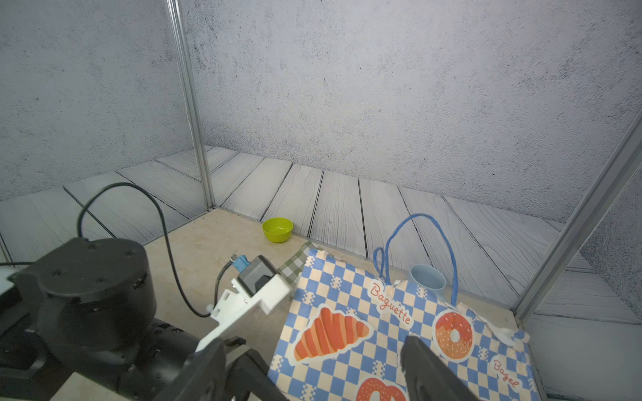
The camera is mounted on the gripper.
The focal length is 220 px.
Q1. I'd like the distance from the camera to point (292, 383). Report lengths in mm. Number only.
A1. 197

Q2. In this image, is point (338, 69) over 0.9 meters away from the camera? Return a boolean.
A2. false

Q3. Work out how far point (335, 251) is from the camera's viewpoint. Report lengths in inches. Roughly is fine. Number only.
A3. 29

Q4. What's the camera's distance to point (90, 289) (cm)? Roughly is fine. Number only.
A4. 15

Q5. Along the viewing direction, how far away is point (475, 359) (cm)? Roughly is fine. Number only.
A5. 24

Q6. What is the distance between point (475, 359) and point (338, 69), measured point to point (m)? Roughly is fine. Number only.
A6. 0.64

